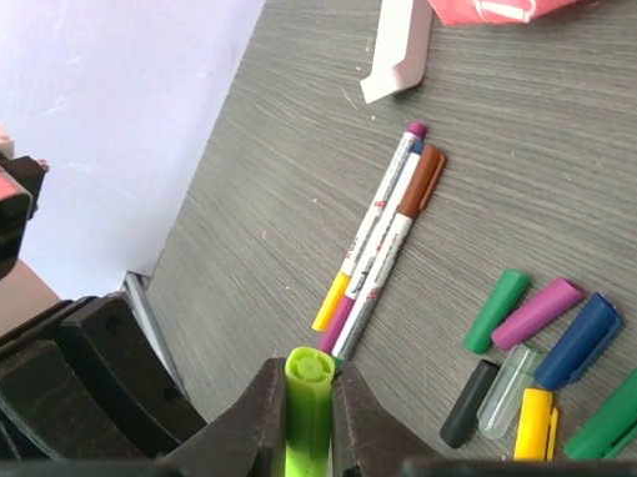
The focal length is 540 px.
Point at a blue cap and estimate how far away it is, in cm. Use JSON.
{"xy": [596, 326], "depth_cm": 20.3}
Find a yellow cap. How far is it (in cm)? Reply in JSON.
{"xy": [339, 286], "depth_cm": 33.6}
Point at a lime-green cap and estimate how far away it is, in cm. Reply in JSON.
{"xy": [309, 363], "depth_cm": 13.3}
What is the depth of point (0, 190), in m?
0.151
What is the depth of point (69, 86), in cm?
60.2
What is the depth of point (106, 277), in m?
0.730
